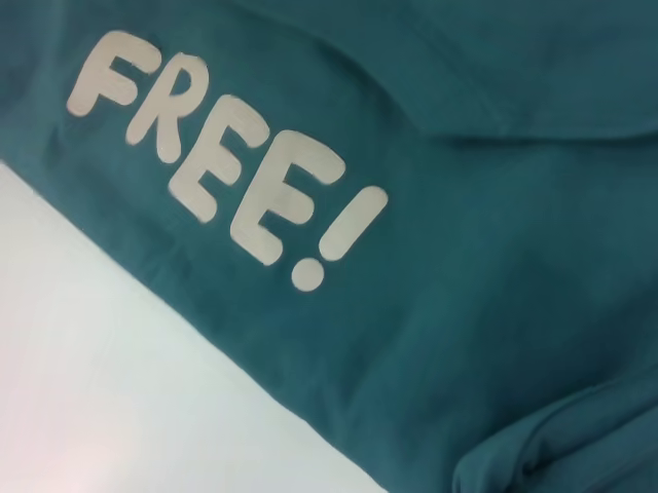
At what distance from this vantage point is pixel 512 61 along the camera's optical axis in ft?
0.754

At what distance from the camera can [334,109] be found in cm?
25.1

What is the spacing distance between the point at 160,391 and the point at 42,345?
0.236 feet

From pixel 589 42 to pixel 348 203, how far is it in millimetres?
104

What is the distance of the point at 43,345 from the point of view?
295 mm

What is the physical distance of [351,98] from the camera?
0.251 meters

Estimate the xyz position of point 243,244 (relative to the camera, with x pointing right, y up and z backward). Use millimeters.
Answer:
(-38, 1, -255)

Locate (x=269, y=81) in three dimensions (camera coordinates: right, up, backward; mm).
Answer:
(-28, 70, -262)

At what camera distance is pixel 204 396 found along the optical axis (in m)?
0.257

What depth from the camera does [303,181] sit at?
25.1 centimetres

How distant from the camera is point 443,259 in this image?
22.8 centimetres

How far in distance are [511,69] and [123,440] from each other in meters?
0.217

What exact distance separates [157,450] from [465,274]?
0.146 m

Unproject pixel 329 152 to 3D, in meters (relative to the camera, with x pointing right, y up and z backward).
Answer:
(-0.002, 0.038, -0.249)

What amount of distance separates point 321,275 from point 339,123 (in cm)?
6.2

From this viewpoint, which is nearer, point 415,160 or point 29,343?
point 415,160

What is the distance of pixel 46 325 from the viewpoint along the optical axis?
29.6cm

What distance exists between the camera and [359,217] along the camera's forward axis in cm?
24.3

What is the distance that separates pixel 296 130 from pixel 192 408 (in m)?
0.122
